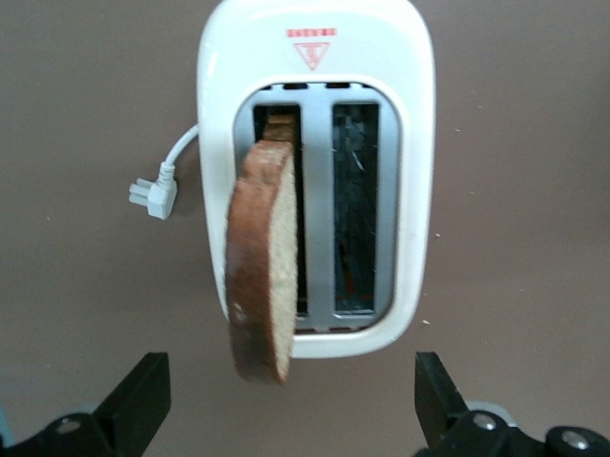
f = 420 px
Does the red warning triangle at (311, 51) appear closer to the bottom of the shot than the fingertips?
no
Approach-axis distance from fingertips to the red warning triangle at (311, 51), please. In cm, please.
5.2cm
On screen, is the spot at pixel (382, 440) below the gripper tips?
yes
